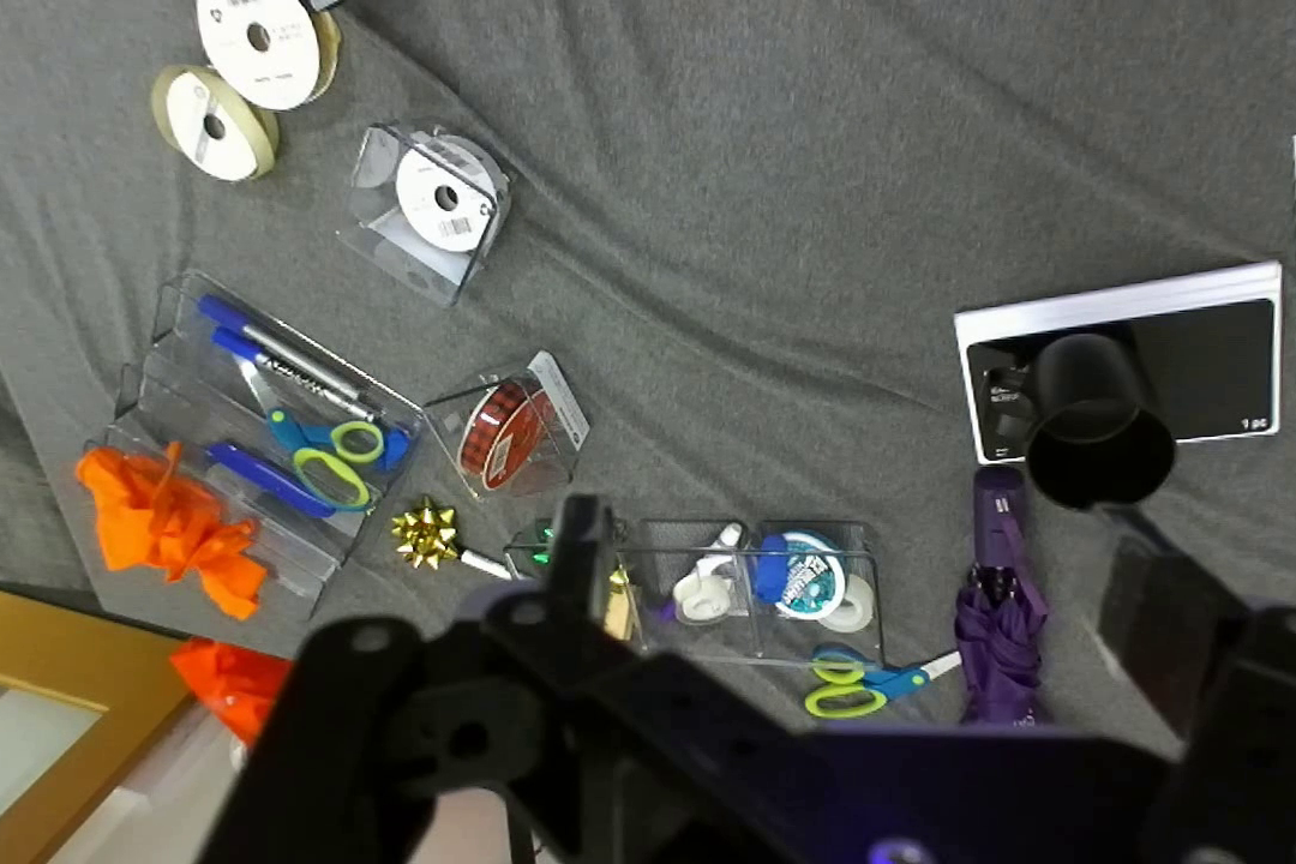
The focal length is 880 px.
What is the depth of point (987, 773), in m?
0.090
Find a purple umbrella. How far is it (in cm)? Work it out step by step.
Position in the image: (1002, 610)
Edges: (958, 594), (1041, 595)
Span in the image = √((1041 − 958)² + (595 − 594)²) = 83 px
Actual span ≈ 6.7 cm
Depth = focal length × actual span ÷ span in the image = 880 × 6.7 ÷ 83 = 71.0 cm
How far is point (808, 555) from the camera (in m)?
0.756
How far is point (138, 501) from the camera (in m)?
0.778
